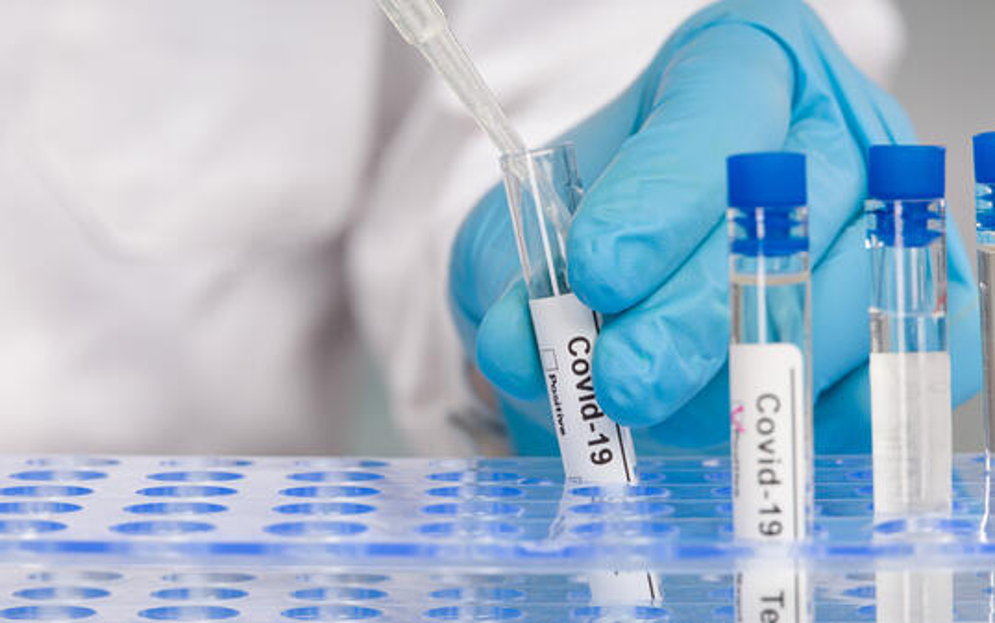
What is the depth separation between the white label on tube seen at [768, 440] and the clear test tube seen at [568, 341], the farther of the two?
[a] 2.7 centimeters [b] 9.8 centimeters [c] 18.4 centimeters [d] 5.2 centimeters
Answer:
[d] 5.2 centimeters
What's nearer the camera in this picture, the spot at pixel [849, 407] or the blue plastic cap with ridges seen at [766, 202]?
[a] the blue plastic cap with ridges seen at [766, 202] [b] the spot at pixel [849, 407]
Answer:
[a] the blue plastic cap with ridges seen at [766, 202]
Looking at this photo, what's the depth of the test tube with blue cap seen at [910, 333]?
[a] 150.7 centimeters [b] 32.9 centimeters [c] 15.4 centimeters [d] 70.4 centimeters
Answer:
[b] 32.9 centimeters
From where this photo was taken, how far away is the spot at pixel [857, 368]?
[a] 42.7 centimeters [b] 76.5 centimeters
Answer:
[a] 42.7 centimeters
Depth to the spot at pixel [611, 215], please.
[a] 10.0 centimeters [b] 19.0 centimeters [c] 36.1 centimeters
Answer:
[c] 36.1 centimeters
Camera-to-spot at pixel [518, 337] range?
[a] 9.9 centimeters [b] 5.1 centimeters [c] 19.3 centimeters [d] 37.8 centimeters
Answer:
[d] 37.8 centimeters
